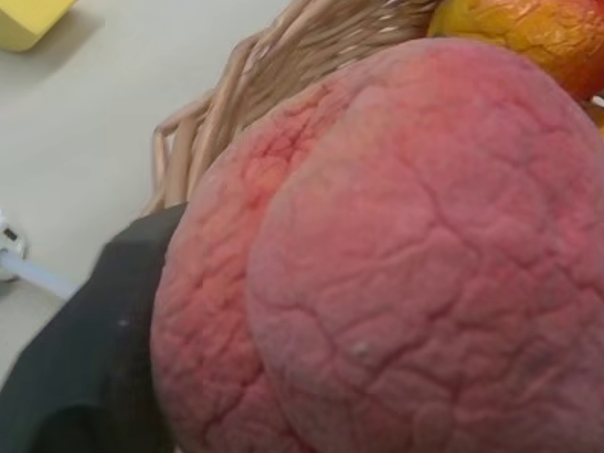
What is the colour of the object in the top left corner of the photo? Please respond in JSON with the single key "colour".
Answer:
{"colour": "yellow"}
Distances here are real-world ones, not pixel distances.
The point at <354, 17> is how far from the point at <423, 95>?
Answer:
14.2 cm
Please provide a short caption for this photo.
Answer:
A wrinkled artificial peach is seen up close beside a wicker basket.
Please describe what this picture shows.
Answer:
The picture shows a close view of a large pinkish, peach-like fruit with a wrinkled surface, next to a dark gripper part, with a wicker basket and another orange and yellow fruit-like item behind it on a pale surface.
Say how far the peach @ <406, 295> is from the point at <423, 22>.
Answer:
16.7 cm
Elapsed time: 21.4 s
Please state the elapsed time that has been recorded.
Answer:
The recorded elapsed time is 21.4 s.
